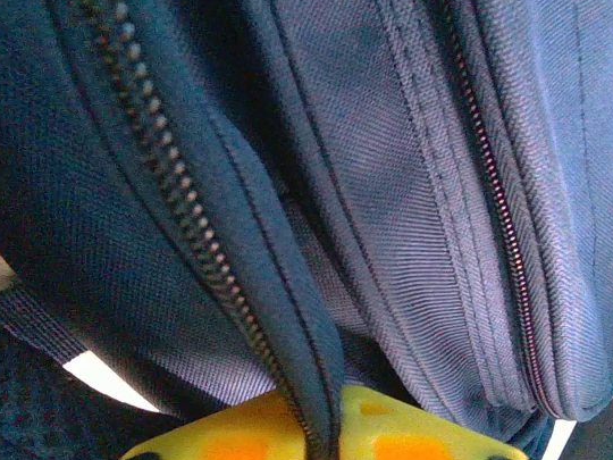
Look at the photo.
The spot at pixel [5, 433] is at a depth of 7.6 cm.
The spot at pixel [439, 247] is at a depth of 9.4 cm.
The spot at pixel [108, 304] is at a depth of 8.2 cm.
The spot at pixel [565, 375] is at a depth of 11.7 cm.
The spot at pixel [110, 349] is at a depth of 8.8 cm.
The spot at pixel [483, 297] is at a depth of 10.3 cm.
